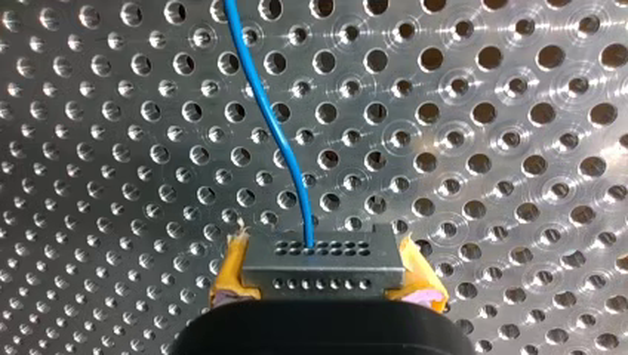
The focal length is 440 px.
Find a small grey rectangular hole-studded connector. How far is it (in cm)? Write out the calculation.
Pixel: (350, 268)
Endpoints: (245, 262), (400, 262)
Apparent size = 400 - 245 = 155 px
Physical size ~ 4.0 cm
Distance from the camera = focal length * physical size / apparent size = 440 * 4.0 / 155 = 11.4 cm
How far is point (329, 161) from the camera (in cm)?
19.5
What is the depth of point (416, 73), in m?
0.168
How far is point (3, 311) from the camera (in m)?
0.281
